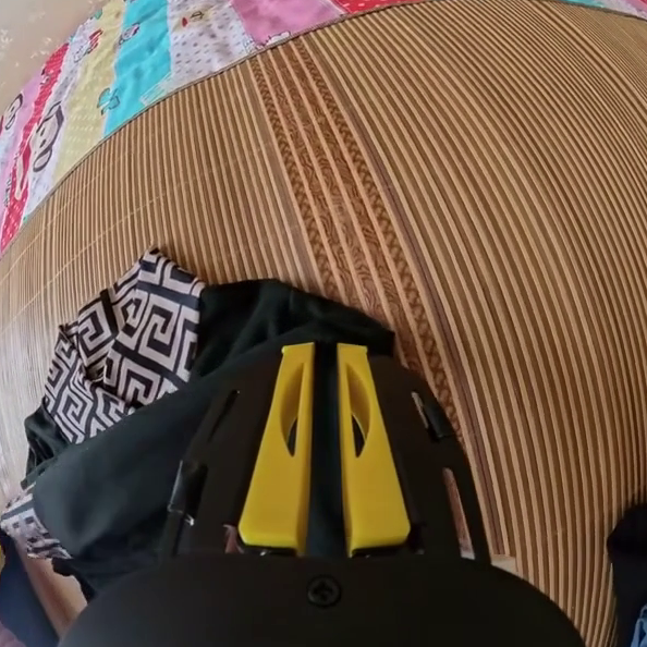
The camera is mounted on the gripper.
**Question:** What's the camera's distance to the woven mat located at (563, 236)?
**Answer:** 16.8cm

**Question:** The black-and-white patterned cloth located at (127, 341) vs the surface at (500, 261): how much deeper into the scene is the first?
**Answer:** 4.9cm

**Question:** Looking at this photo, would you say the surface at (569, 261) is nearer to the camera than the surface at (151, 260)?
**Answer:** yes

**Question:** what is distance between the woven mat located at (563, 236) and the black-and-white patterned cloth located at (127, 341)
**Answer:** 34.5cm

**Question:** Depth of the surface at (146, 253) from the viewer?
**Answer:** 23.6cm

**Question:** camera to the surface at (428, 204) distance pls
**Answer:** 19.6cm

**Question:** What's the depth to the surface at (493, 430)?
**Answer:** 17.0cm

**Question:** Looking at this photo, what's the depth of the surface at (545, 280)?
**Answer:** 17.1cm

